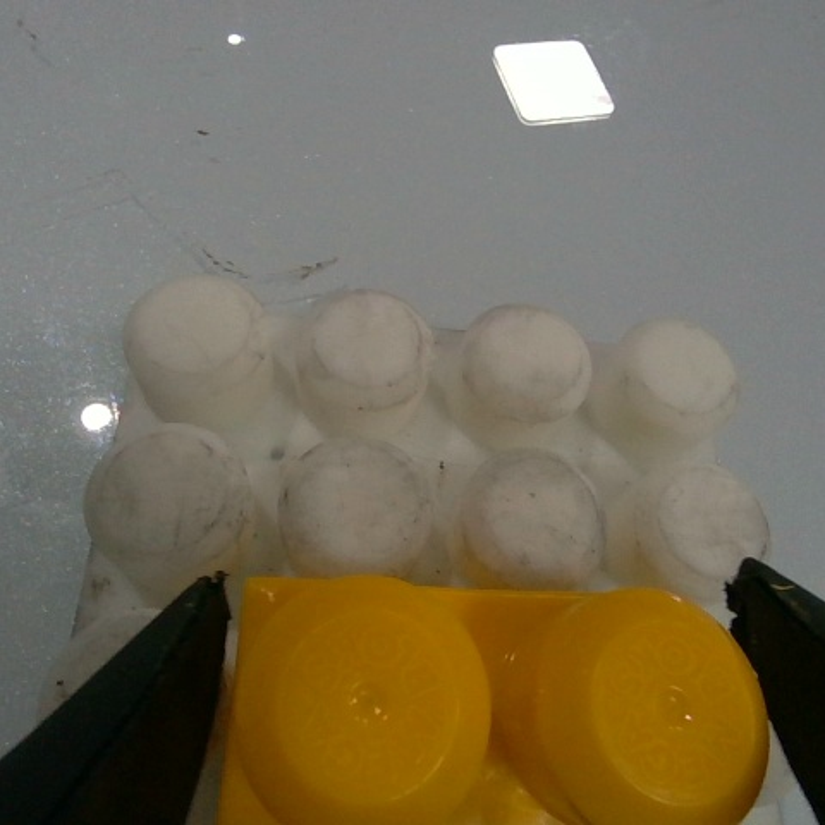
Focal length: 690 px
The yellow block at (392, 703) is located 36 mm from the end effector's fingertips.
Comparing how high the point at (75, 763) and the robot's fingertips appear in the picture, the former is lower.
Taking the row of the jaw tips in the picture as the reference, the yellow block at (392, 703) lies below it.
